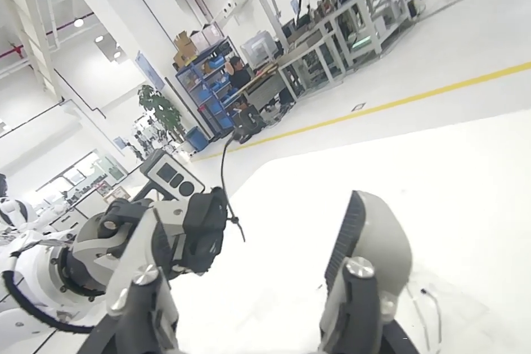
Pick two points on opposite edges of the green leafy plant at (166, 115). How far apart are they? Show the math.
Real span ≈ 137.4 cm
Edge pixels: (140, 89), (184, 132)
Apparent span = √((184 - 140)² + (132 - 89)²) = 62 px
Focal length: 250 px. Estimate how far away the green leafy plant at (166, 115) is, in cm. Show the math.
Depth = focal length · real span / apparent span = 250 · 137.4 / 62 = 554.0 cm
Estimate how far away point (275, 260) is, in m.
0.449
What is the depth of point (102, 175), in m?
5.927
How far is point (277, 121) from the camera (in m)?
4.029
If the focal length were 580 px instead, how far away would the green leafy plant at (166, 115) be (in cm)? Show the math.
Depth = focal length · real span / apparent span = 580 · 137.4 / 62 = 1285.4 cm
